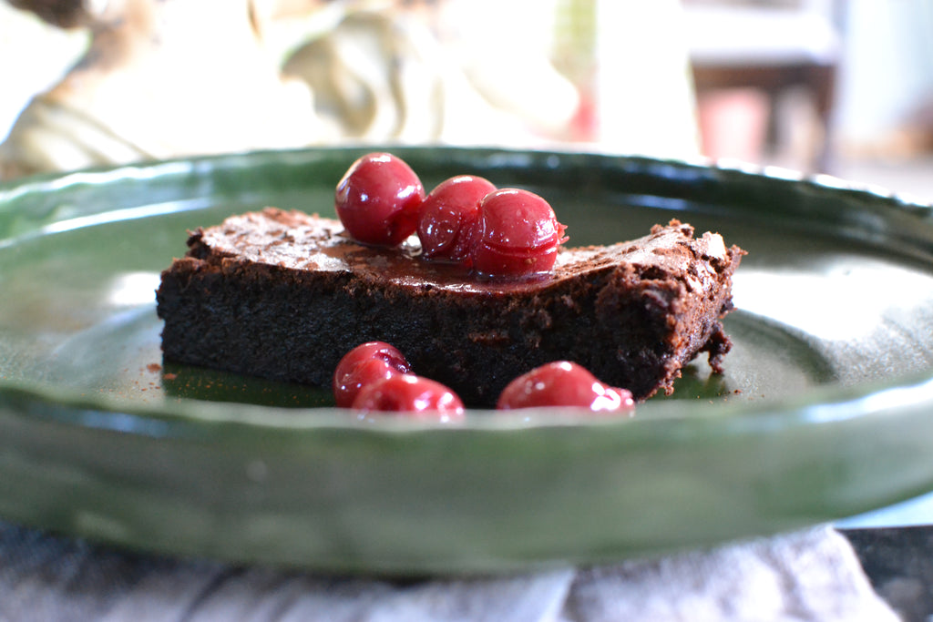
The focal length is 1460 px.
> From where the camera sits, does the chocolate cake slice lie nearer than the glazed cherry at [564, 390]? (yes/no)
No
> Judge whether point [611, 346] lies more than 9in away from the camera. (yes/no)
Yes
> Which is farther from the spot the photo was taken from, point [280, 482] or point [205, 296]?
Point [205, 296]
